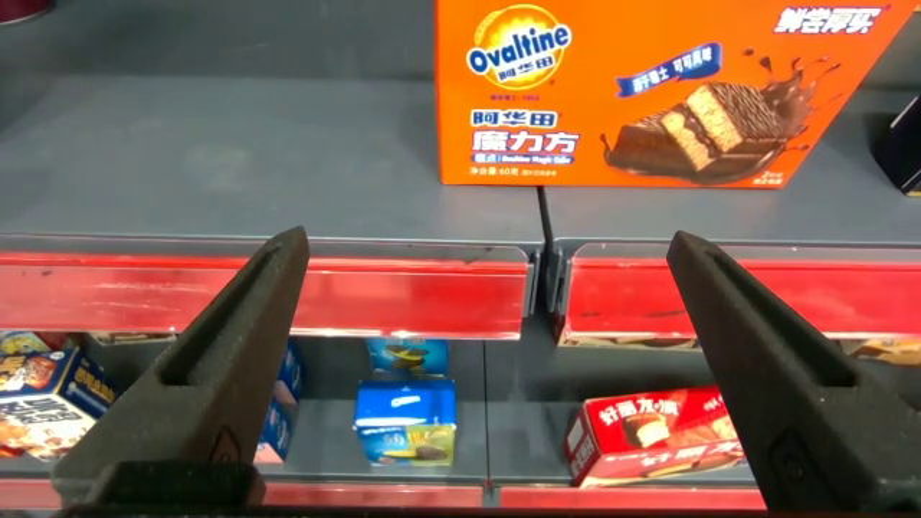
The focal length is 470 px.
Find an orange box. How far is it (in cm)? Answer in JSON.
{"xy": [667, 92], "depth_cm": 19.8}
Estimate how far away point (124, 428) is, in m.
0.068
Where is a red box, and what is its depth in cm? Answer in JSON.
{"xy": [643, 436], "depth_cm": 47.2}
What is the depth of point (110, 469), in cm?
6.1
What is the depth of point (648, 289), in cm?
21.9
